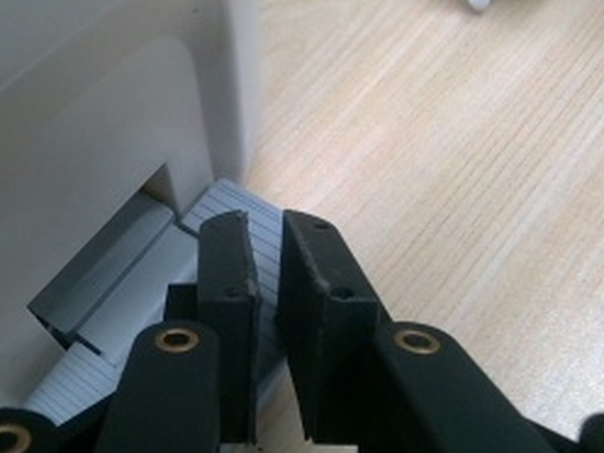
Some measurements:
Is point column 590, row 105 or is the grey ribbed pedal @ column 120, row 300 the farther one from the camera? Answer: Probably point column 590, row 105.
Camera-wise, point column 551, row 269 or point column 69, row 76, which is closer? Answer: The closer one is point column 69, row 76.
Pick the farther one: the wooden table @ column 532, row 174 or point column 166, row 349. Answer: The wooden table @ column 532, row 174, I'd say.
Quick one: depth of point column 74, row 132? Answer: Roughly 6.8 centimeters from the viewpoint.
